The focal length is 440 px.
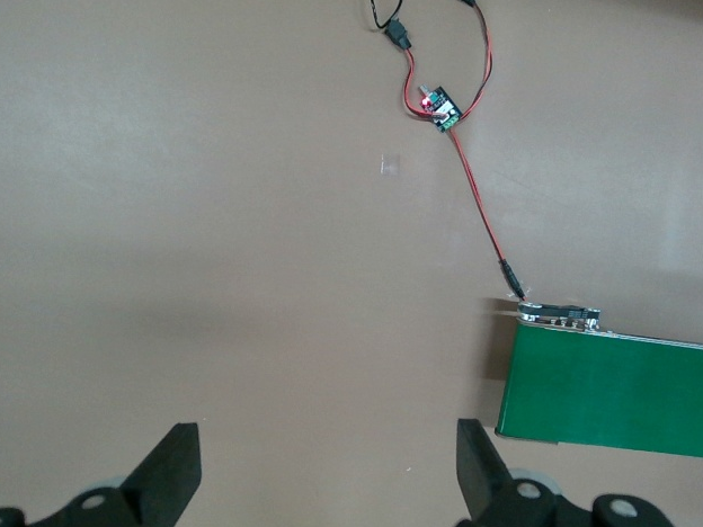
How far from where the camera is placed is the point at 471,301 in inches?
23.90

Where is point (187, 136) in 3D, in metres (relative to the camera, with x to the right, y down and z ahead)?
(-0.212, -0.164, 0.566)

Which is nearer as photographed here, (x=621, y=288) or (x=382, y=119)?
(x=382, y=119)

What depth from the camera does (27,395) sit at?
1.977 ft

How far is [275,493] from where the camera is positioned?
63.6cm

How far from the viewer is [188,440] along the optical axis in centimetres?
14.0

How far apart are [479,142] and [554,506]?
542mm

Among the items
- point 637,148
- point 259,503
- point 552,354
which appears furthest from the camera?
point 259,503

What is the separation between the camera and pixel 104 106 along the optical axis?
21.96 inches

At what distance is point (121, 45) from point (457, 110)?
434 millimetres

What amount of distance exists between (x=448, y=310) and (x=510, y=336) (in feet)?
0.324

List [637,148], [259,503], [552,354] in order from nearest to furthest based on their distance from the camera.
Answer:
[552,354]
[637,148]
[259,503]

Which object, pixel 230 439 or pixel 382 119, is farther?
pixel 230 439

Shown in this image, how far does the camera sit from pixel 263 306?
598 millimetres

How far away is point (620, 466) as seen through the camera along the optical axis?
2.127ft

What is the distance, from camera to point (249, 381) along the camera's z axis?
611mm

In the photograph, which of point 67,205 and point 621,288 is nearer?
point 67,205

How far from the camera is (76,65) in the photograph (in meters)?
0.550

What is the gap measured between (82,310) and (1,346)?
0.396 ft

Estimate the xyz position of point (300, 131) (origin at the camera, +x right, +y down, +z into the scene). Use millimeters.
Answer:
(-66, -172, 570)

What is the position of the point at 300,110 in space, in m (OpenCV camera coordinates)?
(-0.066, -0.198, 0.566)

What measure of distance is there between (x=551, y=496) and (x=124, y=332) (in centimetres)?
61.1

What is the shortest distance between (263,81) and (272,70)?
0.018 m
